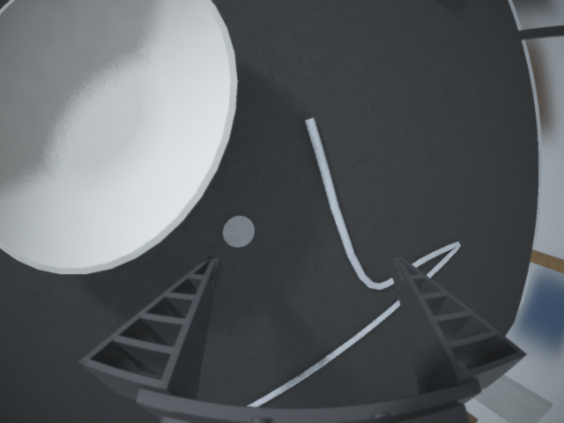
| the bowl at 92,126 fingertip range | 135 millimetres |
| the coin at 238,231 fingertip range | 50 millimetres |
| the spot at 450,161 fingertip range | 206 millimetres |
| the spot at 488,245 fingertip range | 357 millimetres |
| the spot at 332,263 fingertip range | 69 millimetres |
